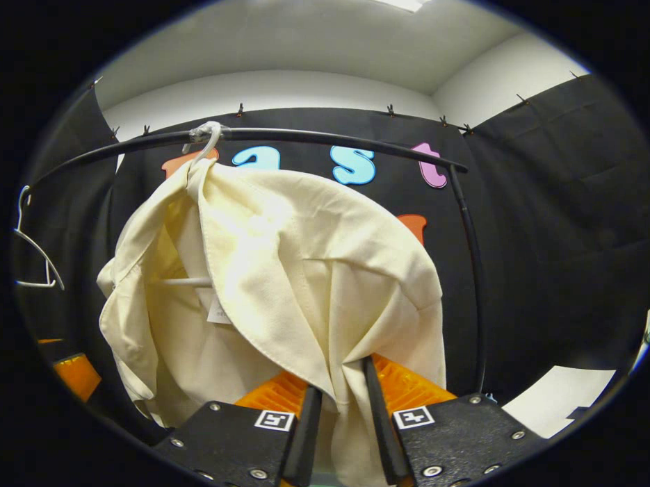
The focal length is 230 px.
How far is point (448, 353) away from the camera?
828mm

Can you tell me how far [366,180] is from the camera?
0.915 m

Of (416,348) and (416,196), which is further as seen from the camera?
(416,196)

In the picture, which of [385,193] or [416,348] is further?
[385,193]

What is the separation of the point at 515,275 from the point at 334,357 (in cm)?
139.3

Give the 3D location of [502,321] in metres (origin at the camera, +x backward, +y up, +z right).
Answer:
(-0.930, -0.521, 1.053)

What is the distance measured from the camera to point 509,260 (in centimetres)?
99.2

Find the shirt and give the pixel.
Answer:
[281,272]

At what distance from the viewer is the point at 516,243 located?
3.160ft

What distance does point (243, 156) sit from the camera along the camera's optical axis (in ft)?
2.898

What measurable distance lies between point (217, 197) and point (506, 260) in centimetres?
146.9

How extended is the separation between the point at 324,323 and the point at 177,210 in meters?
0.172

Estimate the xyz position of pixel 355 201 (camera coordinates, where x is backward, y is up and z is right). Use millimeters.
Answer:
(-144, 31, 20)

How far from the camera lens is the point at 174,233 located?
6.81 inches

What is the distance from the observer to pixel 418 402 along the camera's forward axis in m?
0.068

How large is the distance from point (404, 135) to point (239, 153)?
89.1 cm

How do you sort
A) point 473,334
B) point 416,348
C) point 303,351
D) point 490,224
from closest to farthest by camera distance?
1. point 303,351
2. point 416,348
3. point 473,334
4. point 490,224

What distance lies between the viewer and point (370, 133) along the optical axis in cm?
102.9
